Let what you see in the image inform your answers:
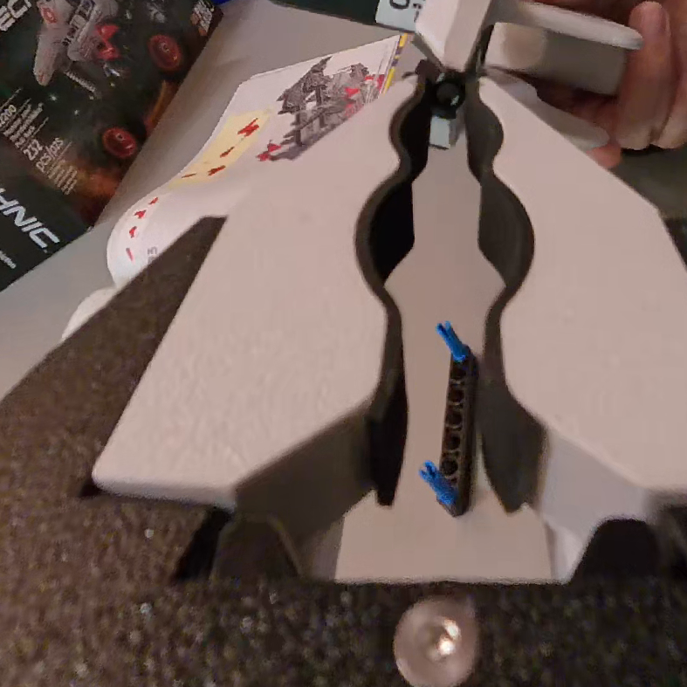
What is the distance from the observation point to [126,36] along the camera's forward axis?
0.484 metres

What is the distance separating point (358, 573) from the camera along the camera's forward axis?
23.5 centimetres

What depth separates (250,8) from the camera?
1.886 ft

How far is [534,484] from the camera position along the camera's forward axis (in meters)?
0.076

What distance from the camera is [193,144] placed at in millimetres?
461

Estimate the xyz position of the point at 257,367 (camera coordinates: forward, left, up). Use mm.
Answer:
(81, 9, -1)

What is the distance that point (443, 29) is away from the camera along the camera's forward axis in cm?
14.3

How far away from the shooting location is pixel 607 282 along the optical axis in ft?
0.275

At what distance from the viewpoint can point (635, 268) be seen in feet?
0.279

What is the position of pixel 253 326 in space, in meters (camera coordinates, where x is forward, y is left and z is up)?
(0.085, 0.010, 0.003)

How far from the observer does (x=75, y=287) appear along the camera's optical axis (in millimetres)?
416
